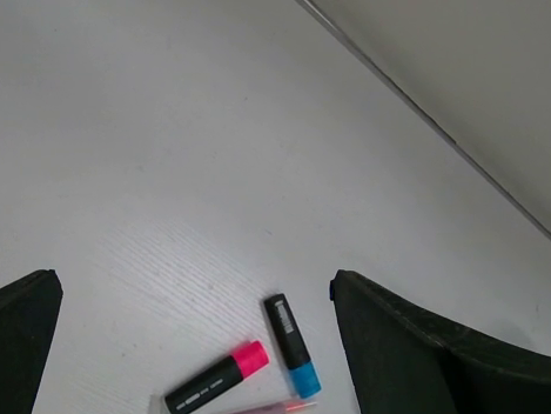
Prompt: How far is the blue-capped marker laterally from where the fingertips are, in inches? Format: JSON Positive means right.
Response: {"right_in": 3.5}

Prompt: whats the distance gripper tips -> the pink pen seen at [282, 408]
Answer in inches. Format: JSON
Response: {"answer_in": 13.7}

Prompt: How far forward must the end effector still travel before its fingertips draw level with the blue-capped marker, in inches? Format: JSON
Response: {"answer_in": 4.4}

